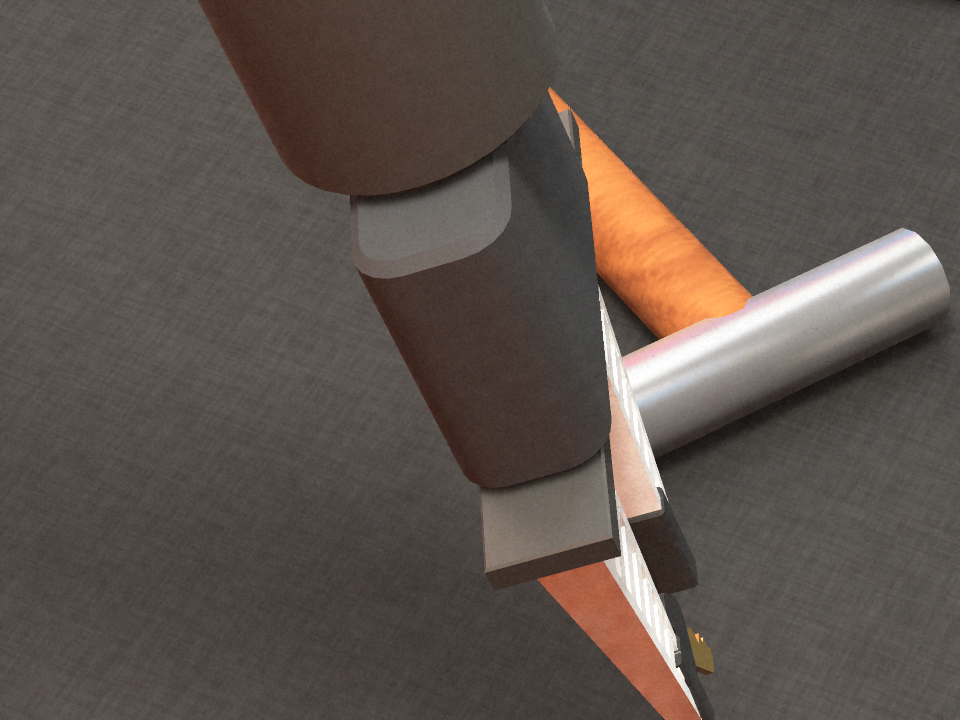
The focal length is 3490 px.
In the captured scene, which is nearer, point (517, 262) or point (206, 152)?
point (517, 262)

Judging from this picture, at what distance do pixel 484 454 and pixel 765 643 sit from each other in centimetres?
23.1

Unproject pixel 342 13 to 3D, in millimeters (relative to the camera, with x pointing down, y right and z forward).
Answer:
(-56, -22, 566)

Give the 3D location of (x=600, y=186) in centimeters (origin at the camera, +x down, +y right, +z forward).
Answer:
(-4.5, 3.1, 90.6)

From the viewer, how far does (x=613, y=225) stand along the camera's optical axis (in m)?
0.899

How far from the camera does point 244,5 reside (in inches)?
22.42

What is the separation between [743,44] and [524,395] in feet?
1.292

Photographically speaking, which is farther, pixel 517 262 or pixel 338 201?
pixel 338 201

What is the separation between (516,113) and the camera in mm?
593

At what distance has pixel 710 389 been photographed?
86.1cm

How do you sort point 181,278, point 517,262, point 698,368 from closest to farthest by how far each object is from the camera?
1. point 517,262
2. point 698,368
3. point 181,278

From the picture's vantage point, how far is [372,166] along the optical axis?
59.0 cm

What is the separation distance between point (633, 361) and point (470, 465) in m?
0.244

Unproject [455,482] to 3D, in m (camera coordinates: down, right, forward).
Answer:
(0.030, -0.006, 0.868)

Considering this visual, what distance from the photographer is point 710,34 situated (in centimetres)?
98.6

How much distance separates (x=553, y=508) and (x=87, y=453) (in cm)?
28.1

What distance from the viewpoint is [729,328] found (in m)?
0.868

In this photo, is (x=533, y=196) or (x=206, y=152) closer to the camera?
(x=533, y=196)

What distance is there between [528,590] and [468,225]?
27.0 cm

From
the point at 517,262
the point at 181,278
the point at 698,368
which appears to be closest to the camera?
the point at 517,262

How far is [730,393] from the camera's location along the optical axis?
2.833ft

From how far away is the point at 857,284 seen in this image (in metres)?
0.879

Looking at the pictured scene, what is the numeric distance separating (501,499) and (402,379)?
0.271m
